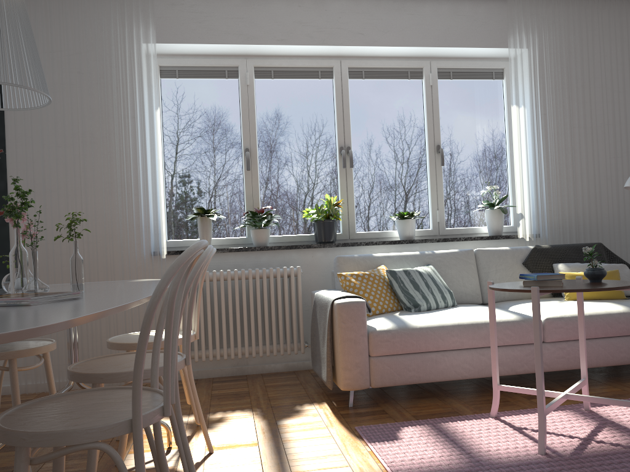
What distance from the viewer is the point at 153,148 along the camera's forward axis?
387cm

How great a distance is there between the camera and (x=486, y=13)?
438 cm

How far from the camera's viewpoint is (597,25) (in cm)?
444

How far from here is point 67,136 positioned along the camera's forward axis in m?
3.77

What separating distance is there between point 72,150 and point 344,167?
6.51ft

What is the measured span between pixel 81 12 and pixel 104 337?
226 cm

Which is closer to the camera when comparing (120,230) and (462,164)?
(120,230)

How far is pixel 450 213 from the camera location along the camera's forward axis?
4.57m

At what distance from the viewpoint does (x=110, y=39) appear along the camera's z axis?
3840mm

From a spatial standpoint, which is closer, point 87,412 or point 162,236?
point 87,412

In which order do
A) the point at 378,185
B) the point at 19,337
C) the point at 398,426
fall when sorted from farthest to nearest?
the point at 378,185
the point at 398,426
the point at 19,337

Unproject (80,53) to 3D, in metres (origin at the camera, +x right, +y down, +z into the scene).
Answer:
(-1.63, -1.33, 3.79)

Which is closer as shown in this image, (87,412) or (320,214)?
(87,412)

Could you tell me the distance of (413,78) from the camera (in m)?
4.52

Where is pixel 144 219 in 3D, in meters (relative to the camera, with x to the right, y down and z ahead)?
(-1.20, -0.18, 3.84)

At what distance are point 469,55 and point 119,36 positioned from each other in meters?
2.74

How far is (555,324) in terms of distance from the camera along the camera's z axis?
318 centimetres

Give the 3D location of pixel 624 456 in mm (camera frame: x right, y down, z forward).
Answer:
(1218, 832, 2150)

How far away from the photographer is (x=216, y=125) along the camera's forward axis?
4.27m

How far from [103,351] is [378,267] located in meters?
2.00

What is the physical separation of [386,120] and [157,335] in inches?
133

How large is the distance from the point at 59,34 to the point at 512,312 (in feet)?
11.6

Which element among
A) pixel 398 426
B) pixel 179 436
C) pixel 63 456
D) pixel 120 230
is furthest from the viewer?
pixel 120 230
